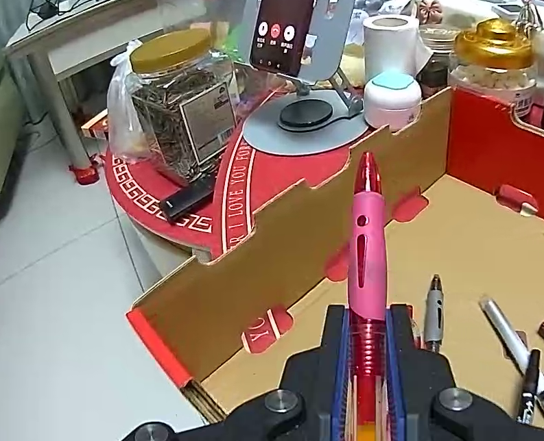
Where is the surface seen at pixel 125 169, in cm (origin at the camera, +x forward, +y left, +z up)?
(64.2, 23.6, 7.9)

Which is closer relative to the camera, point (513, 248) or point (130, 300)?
point (513, 248)

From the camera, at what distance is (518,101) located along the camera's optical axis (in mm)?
368

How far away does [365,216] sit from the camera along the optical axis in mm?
125

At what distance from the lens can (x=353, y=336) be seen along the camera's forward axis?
10.9 cm

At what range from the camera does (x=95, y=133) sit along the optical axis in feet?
2.436

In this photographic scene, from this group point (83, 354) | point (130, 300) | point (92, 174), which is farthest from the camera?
point (92, 174)

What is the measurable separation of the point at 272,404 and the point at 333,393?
0.044 feet

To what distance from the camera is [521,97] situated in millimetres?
366

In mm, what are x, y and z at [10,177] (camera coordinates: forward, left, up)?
(1546, 1136, 170)

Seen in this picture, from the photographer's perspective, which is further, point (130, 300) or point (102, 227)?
point (102, 227)

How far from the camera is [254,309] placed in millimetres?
266

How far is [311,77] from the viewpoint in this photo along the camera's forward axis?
38.2 centimetres

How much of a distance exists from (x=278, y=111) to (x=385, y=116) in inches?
5.61

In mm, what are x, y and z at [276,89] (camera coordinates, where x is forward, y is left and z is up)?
(552, -2, 177)

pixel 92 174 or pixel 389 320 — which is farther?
pixel 92 174

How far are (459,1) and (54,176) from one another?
57.92 inches

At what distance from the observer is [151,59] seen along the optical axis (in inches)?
17.97

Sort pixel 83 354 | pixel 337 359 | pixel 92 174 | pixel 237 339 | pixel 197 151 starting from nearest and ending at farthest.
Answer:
pixel 337 359 < pixel 237 339 < pixel 197 151 < pixel 83 354 < pixel 92 174

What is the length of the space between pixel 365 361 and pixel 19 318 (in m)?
1.136

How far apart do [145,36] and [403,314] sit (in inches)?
51.01

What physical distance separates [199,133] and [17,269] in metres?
0.944

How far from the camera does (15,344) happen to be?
2.952 ft
